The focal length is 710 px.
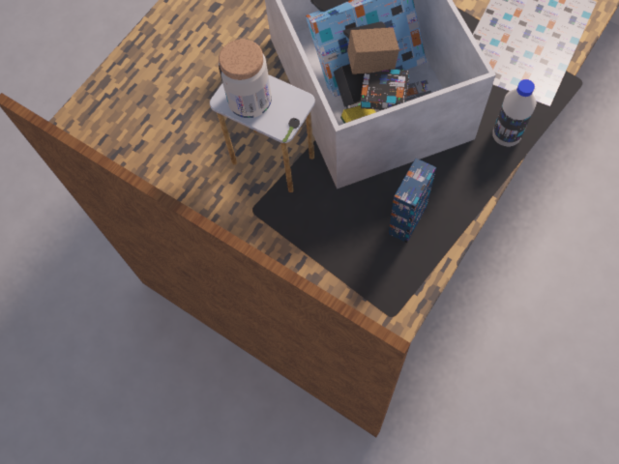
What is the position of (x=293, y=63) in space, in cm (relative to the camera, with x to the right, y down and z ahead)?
(-3.1, -33.0, 138.5)

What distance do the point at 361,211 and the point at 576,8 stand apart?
0.682m

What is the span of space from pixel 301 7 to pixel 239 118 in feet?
1.300

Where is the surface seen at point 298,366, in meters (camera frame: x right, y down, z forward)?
(-0.030, 0.357, 1.876)

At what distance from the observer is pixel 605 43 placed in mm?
2642

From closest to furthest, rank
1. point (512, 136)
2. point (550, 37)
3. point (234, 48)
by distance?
point (234, 48) < point (512, 136) < point (550, 37)

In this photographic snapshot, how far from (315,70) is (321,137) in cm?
22.1

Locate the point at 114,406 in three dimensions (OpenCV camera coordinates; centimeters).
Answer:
(-60.6, 54.3, 219.9)

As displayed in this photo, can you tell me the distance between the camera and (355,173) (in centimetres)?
138.0

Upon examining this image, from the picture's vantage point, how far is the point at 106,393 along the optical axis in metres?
2.215

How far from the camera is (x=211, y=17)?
5.231ft

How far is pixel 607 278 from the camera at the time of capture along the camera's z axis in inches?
90.07

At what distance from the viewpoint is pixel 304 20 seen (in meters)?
1.540

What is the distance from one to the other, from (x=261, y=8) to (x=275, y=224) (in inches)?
21.12

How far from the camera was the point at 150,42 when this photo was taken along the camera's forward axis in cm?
157.6

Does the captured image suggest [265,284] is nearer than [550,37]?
Yes

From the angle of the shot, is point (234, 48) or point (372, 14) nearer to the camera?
point (234, 48)

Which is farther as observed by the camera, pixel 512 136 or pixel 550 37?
pixel 550 37

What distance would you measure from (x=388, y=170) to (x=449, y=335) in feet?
3.197

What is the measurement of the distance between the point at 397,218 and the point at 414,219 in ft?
0.103

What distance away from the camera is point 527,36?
1.534 meters

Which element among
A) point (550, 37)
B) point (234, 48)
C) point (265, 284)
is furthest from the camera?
point (550, 37)

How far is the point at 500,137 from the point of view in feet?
4.642
